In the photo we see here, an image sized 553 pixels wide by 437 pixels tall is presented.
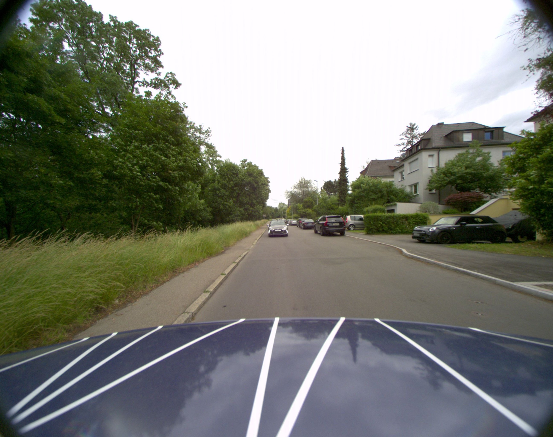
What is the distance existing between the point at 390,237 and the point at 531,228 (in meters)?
6.65

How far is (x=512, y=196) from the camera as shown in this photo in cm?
782

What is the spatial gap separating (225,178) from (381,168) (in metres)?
30.3

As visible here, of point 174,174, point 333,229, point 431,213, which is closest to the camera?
point 174,174

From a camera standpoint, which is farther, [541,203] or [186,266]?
[541,203]

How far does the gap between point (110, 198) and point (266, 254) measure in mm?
9974

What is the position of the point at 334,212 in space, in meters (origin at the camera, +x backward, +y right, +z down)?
(-33.11, 9.68, -1.39)

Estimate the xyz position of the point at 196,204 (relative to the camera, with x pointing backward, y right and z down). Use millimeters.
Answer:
(-22078, -9262, -1837)

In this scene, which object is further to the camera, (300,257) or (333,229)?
(333,229)

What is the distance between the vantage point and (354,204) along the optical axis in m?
23.9

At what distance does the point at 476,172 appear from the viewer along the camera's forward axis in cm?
1743

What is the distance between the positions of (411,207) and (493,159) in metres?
11.2

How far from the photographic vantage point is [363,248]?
10092 millimetres

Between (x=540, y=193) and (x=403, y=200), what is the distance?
666 inches

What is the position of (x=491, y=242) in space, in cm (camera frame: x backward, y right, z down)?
(-939, 1036, 106)

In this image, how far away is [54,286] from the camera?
9.57 feet

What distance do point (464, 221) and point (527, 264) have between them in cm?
608

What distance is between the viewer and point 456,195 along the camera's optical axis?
17.6 metres

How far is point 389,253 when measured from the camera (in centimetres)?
852

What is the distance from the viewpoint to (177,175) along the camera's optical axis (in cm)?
1267

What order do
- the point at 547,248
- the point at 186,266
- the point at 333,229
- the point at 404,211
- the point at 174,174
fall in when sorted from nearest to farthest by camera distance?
the point at 186,266
the point at 547,248
the point at 174,174
the point at 333,229
the point at 404,211

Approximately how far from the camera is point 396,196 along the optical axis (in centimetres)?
2341
